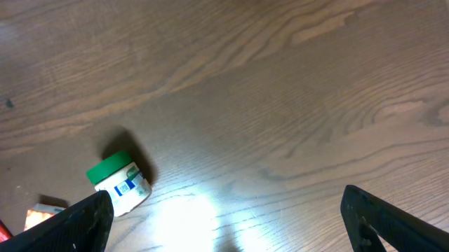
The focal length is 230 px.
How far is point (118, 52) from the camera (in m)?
0.378
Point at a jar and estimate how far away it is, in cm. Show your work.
Location: (116, 176)
Endpoints: (104, 160), (135, 206)
Apparent size = √((135 - 104)² + (206 - 160)²) = 55 px
True size ≈ 8.1 cm
Distance = focal length · true size / apparent size = 230 · 8.1 / 55 = 33.9 cm
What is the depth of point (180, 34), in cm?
38.0
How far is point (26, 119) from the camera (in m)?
0.380
